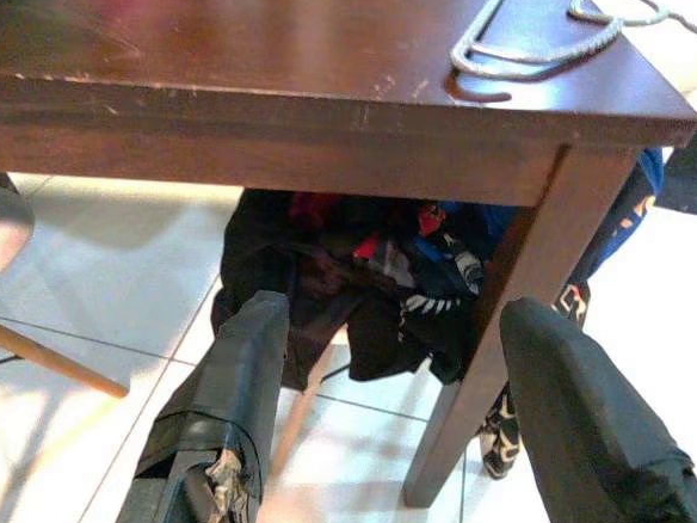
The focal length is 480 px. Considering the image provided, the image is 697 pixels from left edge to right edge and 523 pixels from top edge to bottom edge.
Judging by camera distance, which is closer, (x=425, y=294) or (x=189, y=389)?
(x=189, y=389)

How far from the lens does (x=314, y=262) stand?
1.778ft

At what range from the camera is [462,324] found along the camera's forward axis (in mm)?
443

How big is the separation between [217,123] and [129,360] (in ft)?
2.64

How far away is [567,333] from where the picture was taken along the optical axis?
8.3 cm

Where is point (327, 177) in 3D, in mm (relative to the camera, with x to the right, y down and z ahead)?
(-12, -48, 278)

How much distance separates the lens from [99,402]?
2.830ft

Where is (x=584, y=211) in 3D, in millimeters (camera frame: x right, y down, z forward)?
(144, -30, 293)

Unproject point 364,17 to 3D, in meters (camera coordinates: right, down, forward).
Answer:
(0.010, -0.155, 0.305)

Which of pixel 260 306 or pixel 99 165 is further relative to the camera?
pixel 99 165

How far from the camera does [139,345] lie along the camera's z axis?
3.098ft

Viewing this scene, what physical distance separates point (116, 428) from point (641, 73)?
35.21 inches

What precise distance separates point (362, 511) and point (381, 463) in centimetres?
8.3

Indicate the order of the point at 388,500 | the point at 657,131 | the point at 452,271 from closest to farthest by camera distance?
the point at 657,131 → the point at 452,271 → the point at 388,500

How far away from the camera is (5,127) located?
0.25 metres

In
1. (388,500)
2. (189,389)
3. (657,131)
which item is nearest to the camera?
(189,389)

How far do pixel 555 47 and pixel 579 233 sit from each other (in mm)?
116

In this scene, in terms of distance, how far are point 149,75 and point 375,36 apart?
0.13 meters

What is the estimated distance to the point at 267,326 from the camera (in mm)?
89

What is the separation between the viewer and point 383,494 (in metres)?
0.78

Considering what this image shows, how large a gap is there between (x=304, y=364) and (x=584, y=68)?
14.38 inches

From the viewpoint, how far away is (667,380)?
3.086ft

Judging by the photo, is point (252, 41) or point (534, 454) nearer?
point (534, 454)
